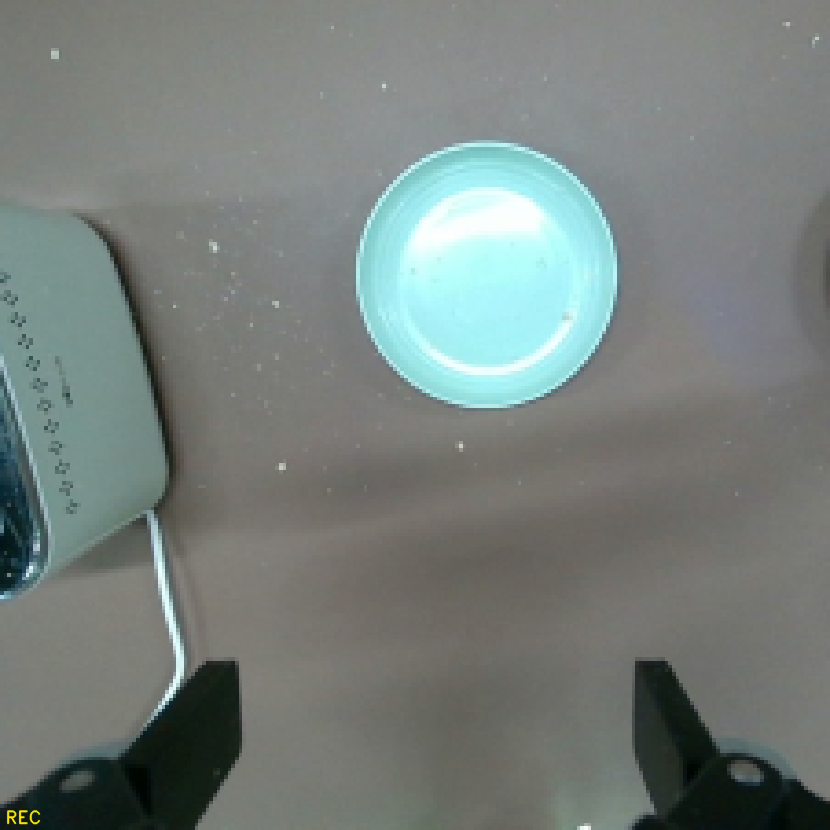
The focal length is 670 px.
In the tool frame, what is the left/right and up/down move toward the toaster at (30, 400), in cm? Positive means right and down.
[-25.7, -5.5]
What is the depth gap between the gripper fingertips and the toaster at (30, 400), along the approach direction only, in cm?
23.3
